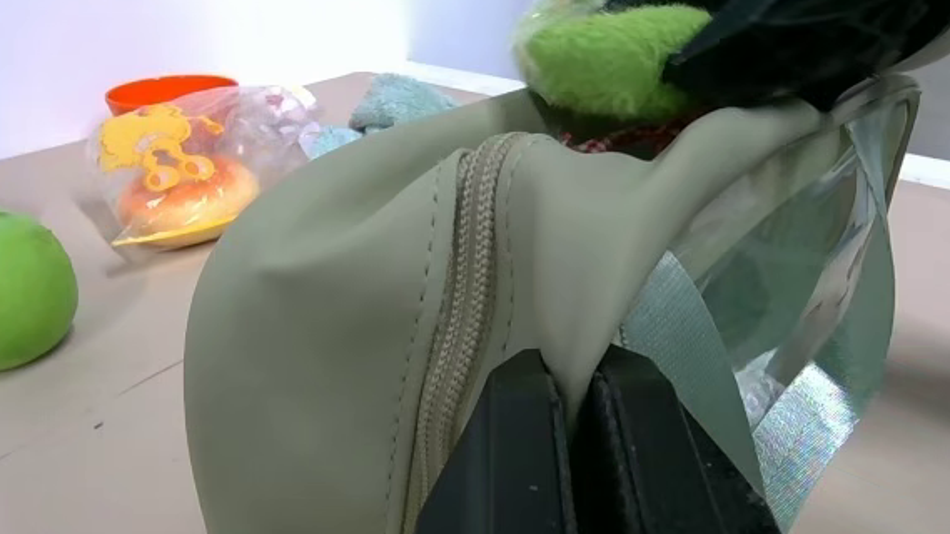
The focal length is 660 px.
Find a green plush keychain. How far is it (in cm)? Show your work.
Location: (593, 60)
Edge pixels: (517, 28), (664, 59)
Apparent size = sqrt((664 - 517)^2 + (59 - 28)^2) = 150 px
True size ≈ 3.1 cm
Depth = focal length * true size / apparent size = 660 * 3.1 / 150 = 13.6 cm
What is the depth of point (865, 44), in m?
0.147
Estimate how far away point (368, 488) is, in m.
0.117
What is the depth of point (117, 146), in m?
0.400
